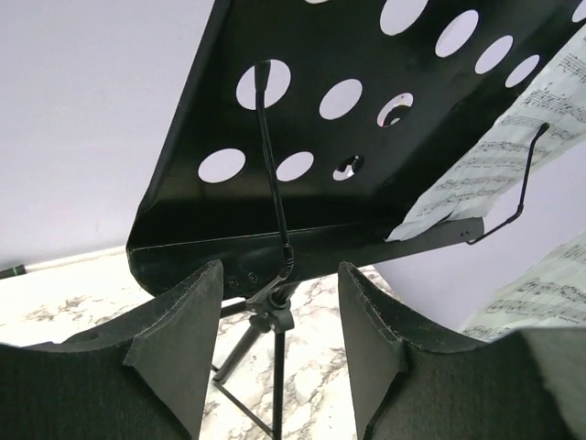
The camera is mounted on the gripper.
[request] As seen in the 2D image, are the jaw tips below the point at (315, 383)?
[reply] no
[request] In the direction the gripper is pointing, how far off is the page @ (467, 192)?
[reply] 16.0 centimetres
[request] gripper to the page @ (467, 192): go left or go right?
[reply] right
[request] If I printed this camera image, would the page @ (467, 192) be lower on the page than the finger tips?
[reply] no
